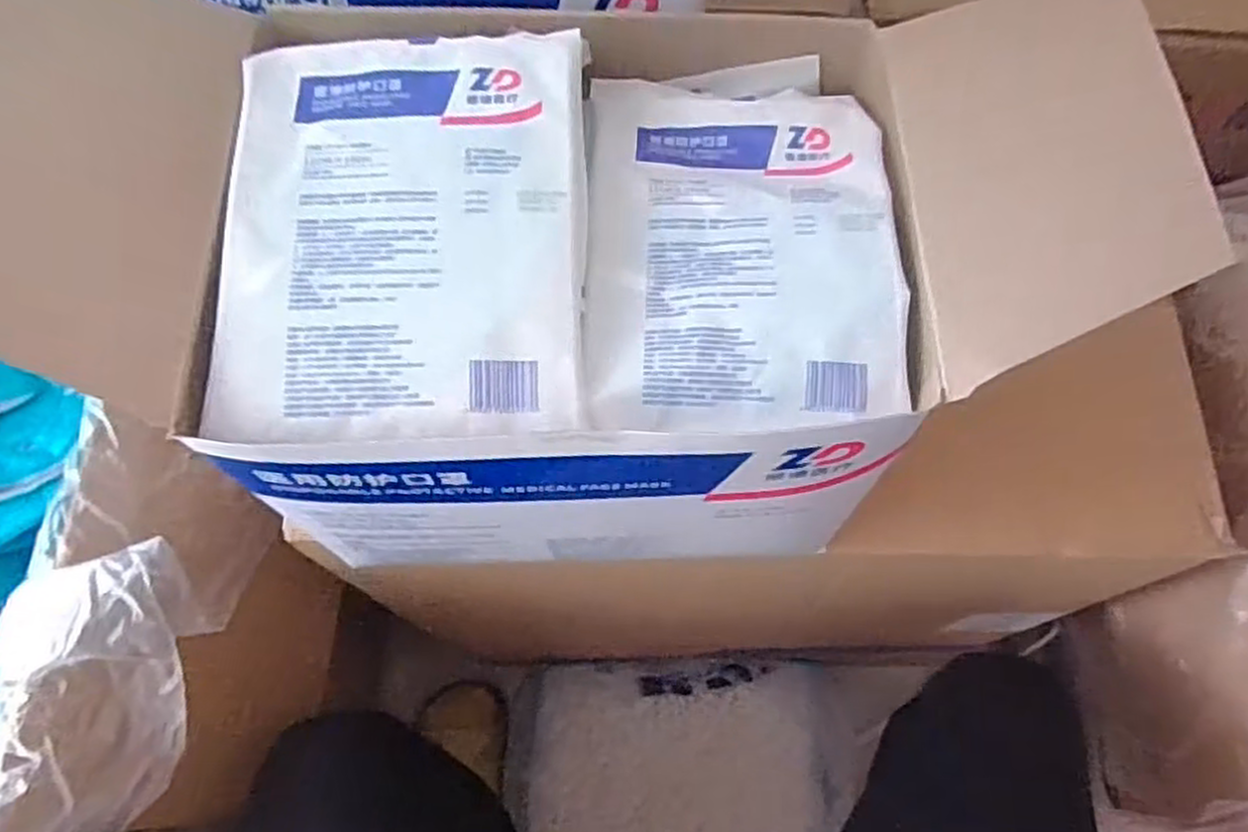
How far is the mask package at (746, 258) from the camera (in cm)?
31.7
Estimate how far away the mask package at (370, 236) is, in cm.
28.9
